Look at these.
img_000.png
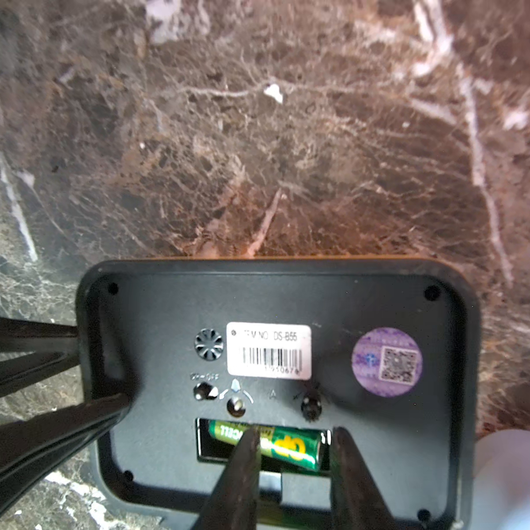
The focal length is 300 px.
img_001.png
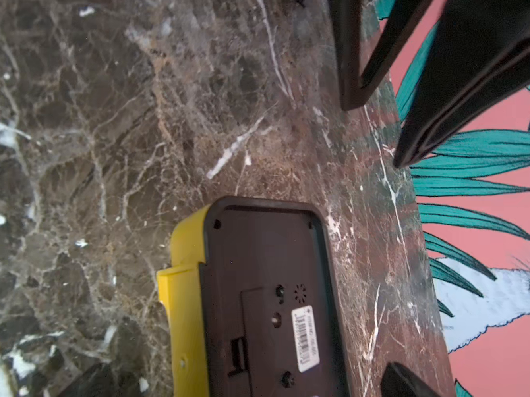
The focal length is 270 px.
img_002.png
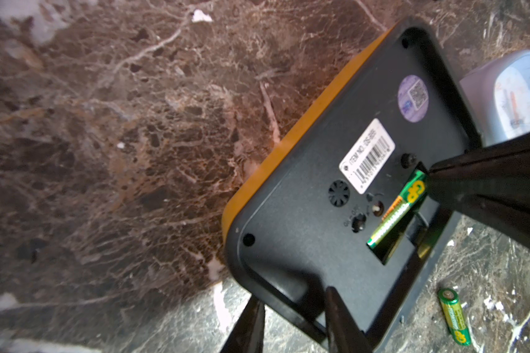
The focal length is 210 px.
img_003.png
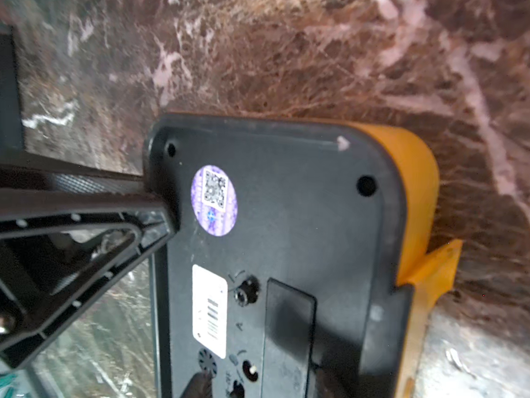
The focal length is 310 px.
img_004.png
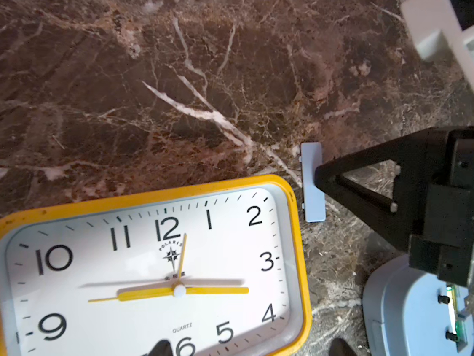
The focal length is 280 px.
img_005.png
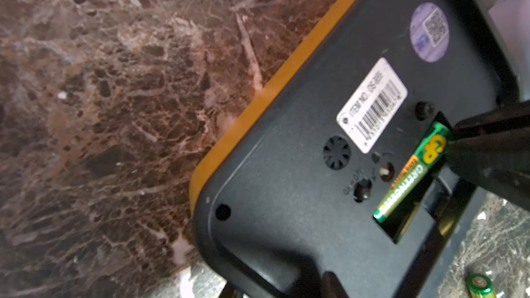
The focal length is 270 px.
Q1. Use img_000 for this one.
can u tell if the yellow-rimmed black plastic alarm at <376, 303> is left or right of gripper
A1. right

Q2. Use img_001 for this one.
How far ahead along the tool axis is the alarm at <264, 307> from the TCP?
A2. 0.046 m

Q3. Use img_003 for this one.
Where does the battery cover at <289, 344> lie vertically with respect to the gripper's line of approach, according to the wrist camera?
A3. up by 0.008 m

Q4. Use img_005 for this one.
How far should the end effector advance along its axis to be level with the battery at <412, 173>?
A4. 0.028 m

